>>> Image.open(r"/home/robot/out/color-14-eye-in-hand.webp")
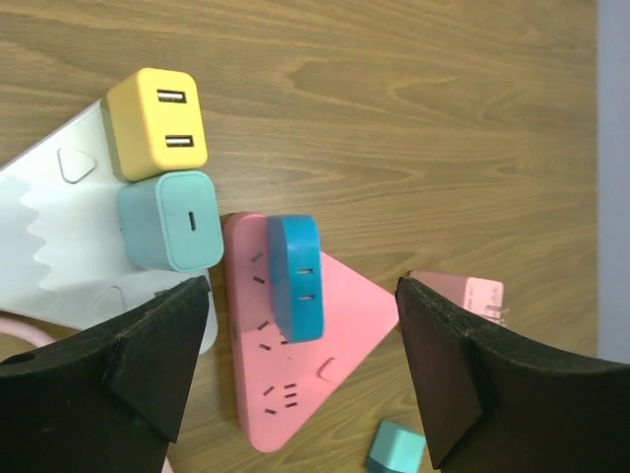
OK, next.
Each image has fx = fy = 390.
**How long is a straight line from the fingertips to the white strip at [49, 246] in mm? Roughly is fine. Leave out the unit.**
110

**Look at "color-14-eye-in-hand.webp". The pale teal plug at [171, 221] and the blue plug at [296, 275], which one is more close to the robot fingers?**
blue plug

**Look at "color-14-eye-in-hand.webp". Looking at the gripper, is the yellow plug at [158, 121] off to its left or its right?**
left

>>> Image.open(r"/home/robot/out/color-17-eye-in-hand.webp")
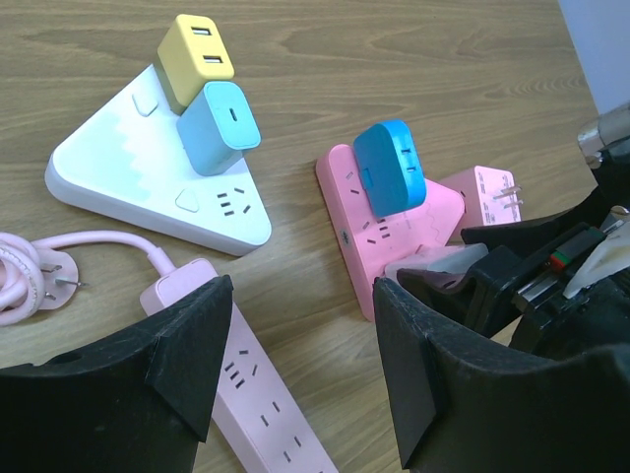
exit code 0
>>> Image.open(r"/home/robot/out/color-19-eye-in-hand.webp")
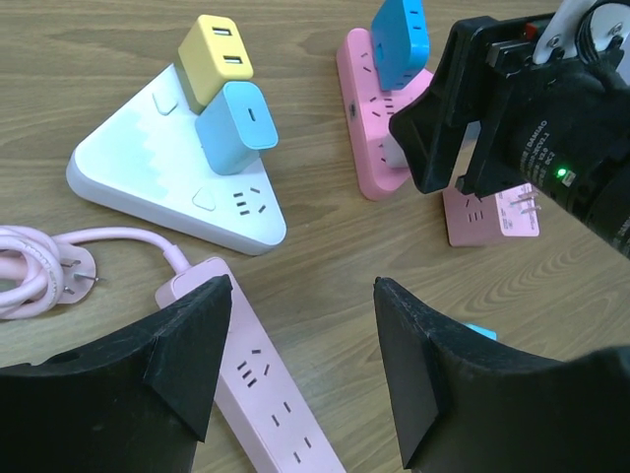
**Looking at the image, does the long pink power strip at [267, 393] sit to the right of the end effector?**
no

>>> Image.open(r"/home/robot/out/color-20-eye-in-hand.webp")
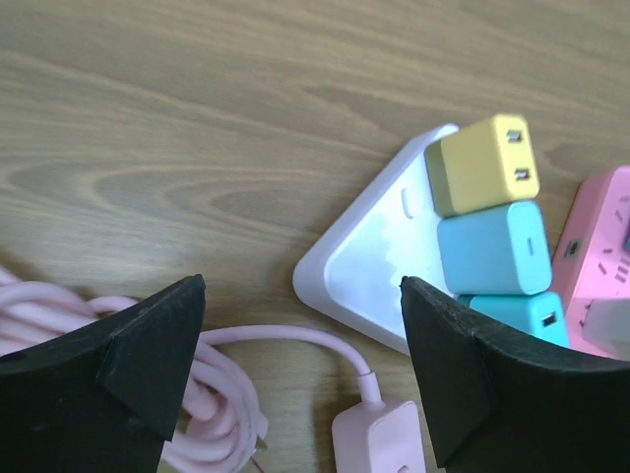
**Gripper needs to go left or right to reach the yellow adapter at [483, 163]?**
right

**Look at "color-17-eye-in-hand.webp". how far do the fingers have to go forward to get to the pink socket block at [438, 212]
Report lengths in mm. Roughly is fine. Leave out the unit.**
147

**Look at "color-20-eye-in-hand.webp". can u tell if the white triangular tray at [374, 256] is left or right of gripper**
right

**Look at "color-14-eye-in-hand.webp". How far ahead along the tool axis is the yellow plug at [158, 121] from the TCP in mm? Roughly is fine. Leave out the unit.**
51

